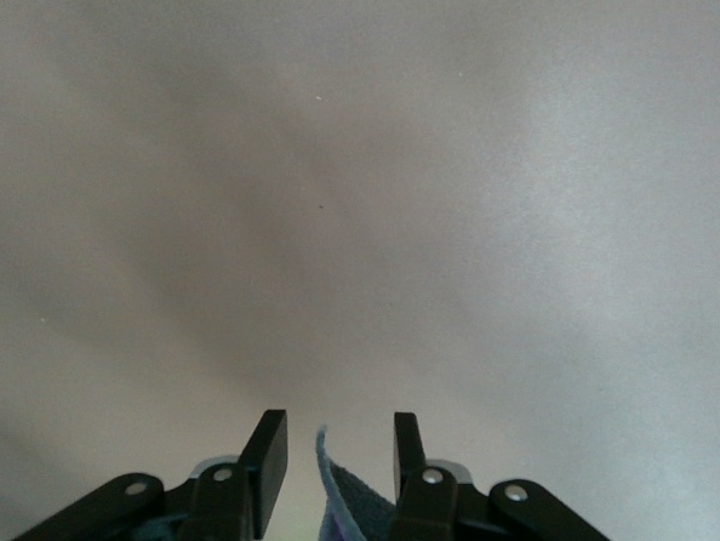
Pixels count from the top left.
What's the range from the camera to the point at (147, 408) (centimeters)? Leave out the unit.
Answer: 36.7
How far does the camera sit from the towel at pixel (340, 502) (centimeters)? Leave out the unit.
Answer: 18.5
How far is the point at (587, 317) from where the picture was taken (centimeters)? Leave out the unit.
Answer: 30.1
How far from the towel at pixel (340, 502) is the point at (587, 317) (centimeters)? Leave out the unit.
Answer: 20.4
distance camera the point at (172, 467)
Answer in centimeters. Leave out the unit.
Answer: 40.2
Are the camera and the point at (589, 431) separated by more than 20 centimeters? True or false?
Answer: True.
